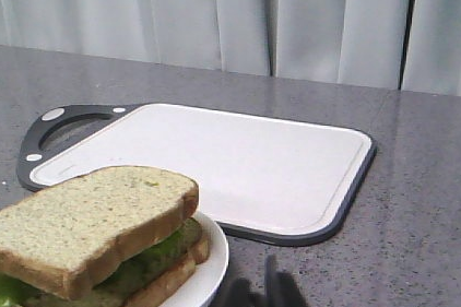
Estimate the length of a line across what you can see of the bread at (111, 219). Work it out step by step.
Actual size ≈ 13.8 cm
Edge pixels: (0, 271), (194, 181)
Apparent size = √((194 − 0)² + (271 − 181)²) = 214 px
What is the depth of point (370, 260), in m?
0.411
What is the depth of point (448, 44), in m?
0.731
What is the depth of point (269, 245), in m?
0.429
